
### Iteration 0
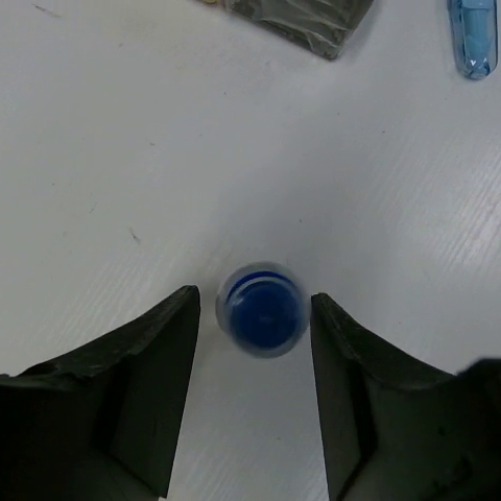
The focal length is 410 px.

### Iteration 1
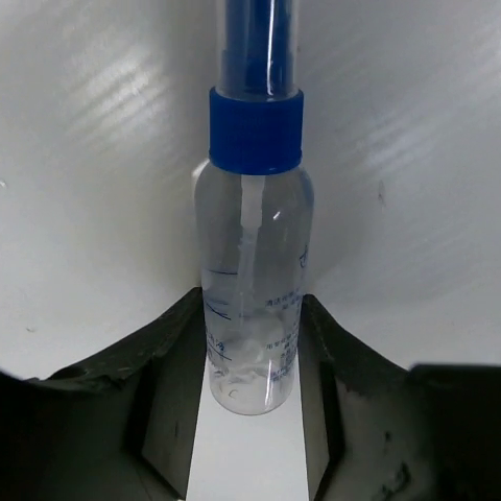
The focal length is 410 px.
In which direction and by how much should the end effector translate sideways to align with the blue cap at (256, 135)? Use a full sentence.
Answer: The left/right displacement of the blue cap at (256, 135) relative to the tool tip is 0.3cm right.
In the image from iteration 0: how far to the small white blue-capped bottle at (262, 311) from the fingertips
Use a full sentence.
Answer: The separation between the fingertips and the small white blue-capped bottle at (262, 311) measures 2.0cm.
